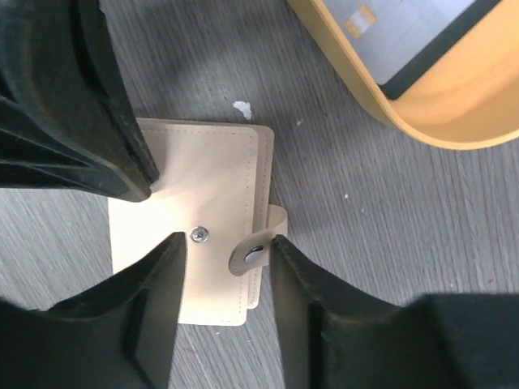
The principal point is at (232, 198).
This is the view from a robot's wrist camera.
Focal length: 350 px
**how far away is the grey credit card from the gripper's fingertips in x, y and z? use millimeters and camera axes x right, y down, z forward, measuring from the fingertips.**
[73, -87, -6]

